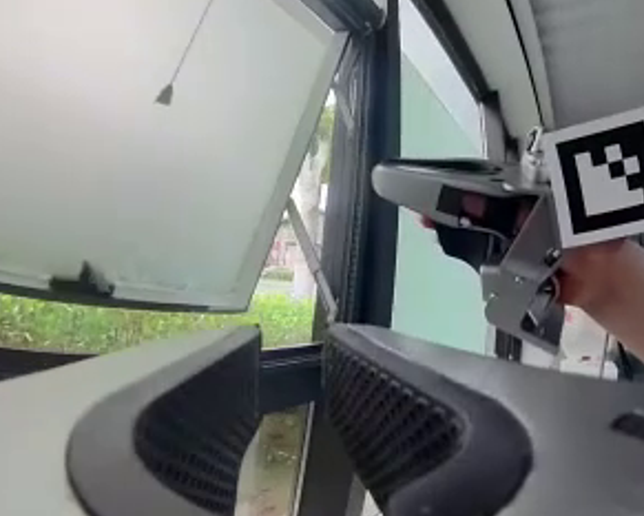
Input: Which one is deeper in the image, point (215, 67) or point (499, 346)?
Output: Point (499, 346) lies farther out.
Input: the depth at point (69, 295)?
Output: I'd say 52.9cm.
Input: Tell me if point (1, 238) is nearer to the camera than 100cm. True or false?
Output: true
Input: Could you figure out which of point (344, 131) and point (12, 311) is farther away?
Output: The farther one is point (344, 131).
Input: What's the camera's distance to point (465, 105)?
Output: Looks like 185.5cm.
